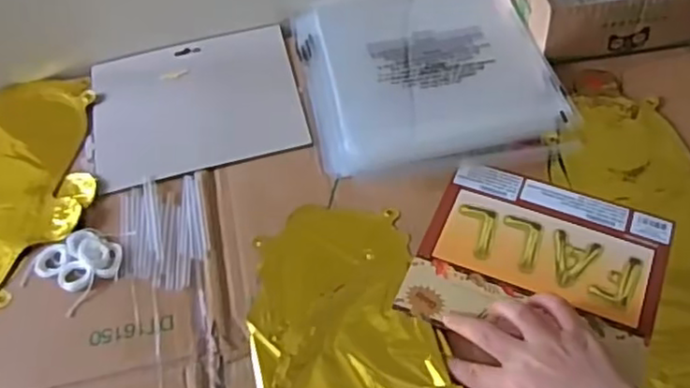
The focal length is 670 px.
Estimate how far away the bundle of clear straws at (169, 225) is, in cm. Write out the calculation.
Opposite edges: (183, 176), (182, 289)
True size ≈ 9.6 cm
Size in pixels = √((183 - 182)² + (289 - 176)²) = 113 px
Depth = focal length × true size / size in pixels = 670 × 9.6 / 113 = 56.9 cm
